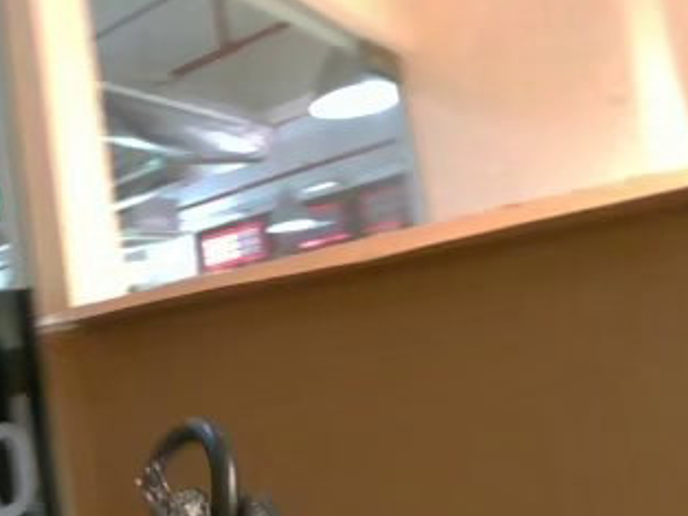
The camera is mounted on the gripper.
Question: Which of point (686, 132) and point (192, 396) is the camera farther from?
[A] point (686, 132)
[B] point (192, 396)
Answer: A

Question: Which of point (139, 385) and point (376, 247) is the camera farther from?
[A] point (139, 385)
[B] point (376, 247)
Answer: A

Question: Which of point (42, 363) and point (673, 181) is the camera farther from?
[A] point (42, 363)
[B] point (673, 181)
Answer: A

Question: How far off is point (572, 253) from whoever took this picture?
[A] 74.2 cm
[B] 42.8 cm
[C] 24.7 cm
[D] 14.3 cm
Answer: B

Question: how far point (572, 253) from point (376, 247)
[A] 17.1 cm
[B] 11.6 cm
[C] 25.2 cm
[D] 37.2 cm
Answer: B

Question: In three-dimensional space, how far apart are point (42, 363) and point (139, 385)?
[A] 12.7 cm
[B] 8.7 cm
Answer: A

